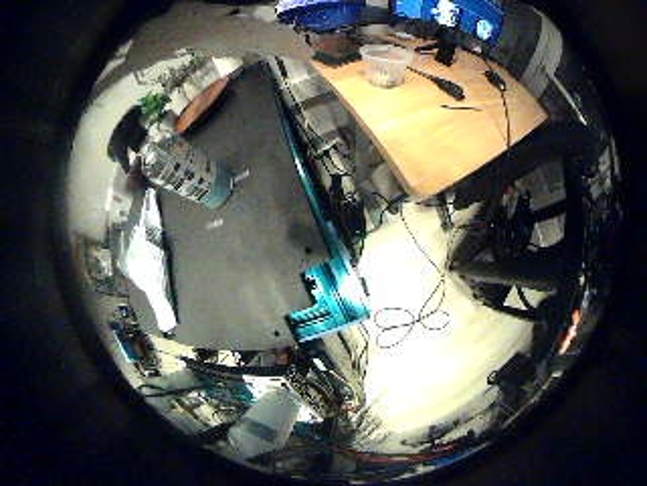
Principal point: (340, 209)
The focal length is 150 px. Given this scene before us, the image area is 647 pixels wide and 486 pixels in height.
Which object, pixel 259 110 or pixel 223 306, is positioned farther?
pixel 259 110

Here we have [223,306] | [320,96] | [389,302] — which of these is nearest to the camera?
[223,306]

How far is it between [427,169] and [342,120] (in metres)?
0.985

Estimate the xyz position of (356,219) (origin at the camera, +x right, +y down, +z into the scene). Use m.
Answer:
(0.084, 0.086, 0.954)

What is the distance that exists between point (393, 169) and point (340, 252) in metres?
0.157

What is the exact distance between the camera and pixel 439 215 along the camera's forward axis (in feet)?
3.211

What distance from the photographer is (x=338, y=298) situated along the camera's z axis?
7.21 inches

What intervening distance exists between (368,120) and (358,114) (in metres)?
0.026

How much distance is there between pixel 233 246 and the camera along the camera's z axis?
0.655 ft

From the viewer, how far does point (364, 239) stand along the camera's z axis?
99.2 cm

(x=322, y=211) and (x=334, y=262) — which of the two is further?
(x=322, y=211)

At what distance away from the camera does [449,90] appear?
0.267 meters

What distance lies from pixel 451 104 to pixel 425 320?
1185 mm

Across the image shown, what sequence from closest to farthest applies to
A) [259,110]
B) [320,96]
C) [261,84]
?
1. [259,110]
2. [261,84]
3. [320,96]

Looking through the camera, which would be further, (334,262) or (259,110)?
(259,110)

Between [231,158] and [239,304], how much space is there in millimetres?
262

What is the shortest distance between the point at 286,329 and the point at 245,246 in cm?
13.1

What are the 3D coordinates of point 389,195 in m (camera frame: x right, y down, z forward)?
(0.318, -0.073, 1.035)

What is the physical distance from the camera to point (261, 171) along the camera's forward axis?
232 mm

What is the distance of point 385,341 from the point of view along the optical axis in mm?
773

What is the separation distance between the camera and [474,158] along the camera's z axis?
22.1 centimetres

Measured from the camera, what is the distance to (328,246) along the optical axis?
201mm

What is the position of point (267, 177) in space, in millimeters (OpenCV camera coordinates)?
(-122, -46, 227)
